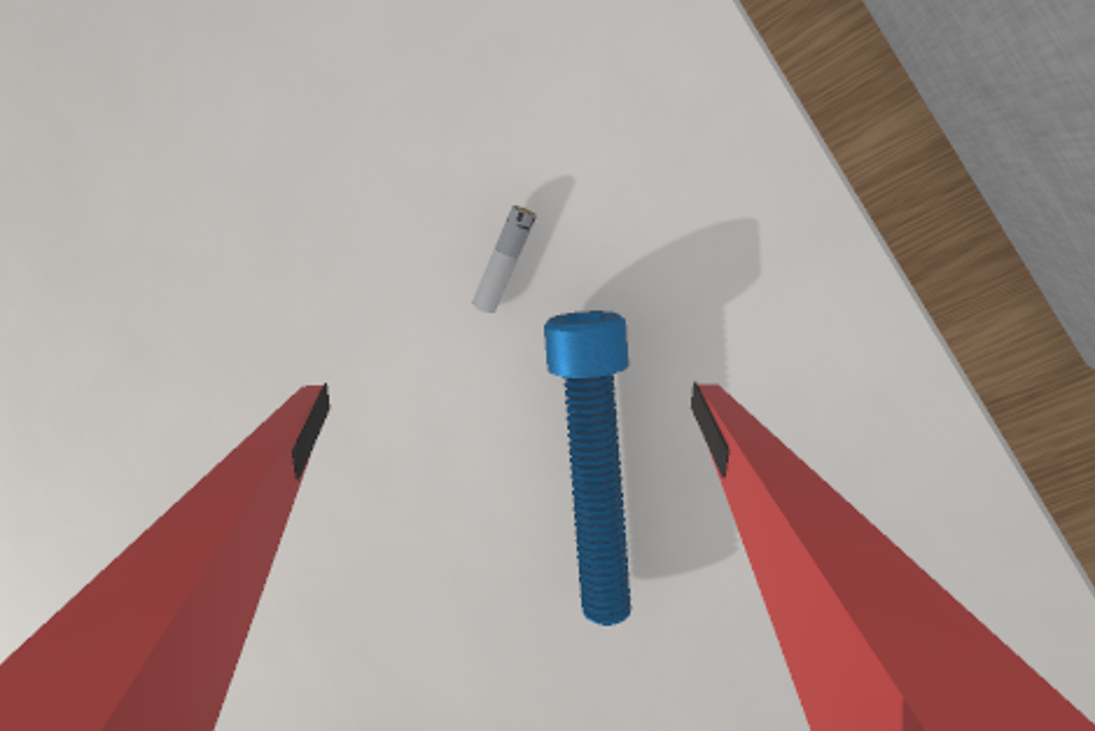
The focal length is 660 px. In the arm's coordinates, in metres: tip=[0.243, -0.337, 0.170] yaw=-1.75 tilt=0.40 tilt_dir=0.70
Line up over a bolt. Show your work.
Bolt: pixel (594, 454)
Going straight down, the gripper lands at: (601, 307)
Error right in the image ≈ 0.002 m
Error up in the image ≈ -0.051 m
Image right, in the arm's axes = (cos(yaw), sin(yaw)) = (cos(-1.75), sin(-1.75)) = (-0.178, -0.984)
Image up, in the arm's axes = (-sin(yaw), cos(yaw)) = (0.984, -0.178)
Move = error right × image right + error up × image up = 0.002 × (-0.178, -0.984) + (-0.051) × (0.984, -0.178) = (-0.051, 0.007) m
Target = tip + move = (0.243, -0.337) + (-0.051, 0.007) = (0.192, -0.330) m
Length of the move = √((-0.051)² + 0.007²) = 0.051 m
Lined up to begin with (within 0.02 m)? 0.051 ≥ 0.02, so no
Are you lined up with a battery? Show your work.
Battery: pixel (503, 258)
Going straight down, the gripper lands at: (601, 307)
Error right in the image ≈ -0.037 m
Error up in the image ≈ 0.020 m
Image right, in the arm's axes = (cos(yaw), sin(yaw)) = (cos(-1.75), sin(-1.75)) = (-0.178, -0.984)
Image up, in the arm's axes = (-sin(yaw), cos(yaw)) = (0.984, -0.178)
Move = error right × image right + error up × image up = -0.037 × (-0.178, -0.984) + 0.020 × (0.984, -0.178) = (0.026, 0.033) m
Target = tip + move = (0.243, -0.337) + (0.026, 0.033) = (0.269, -0.304) m
Length of the move = √(0.026² + 0.033²) = 0.042 m
Lined up (within 0.02 m)? 0.042 ≥ 0.02, so no
